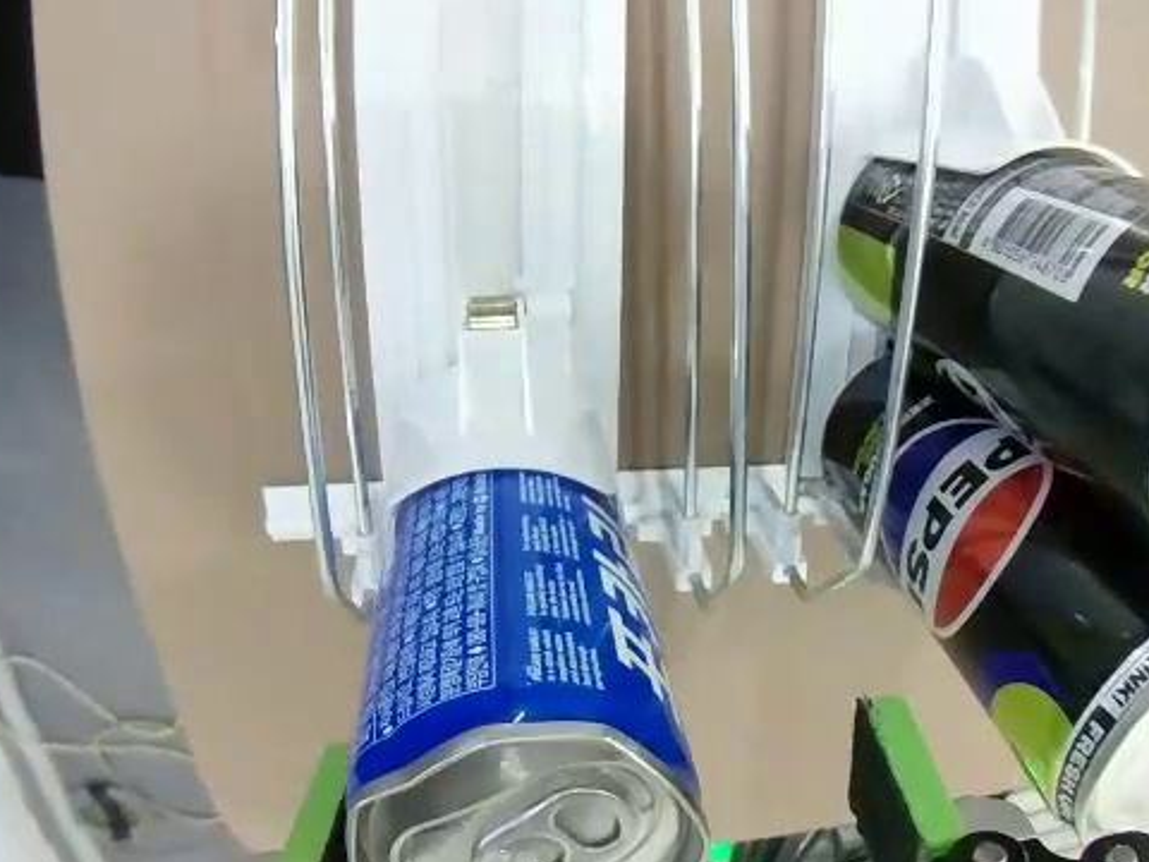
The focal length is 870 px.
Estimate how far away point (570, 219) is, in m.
0.208
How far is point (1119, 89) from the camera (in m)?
0.209
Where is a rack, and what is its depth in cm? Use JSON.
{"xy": [951, 29], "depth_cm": 19.3}
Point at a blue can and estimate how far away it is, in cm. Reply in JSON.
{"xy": [525, 820], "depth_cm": 11.0}
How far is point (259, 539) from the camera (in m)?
0.250
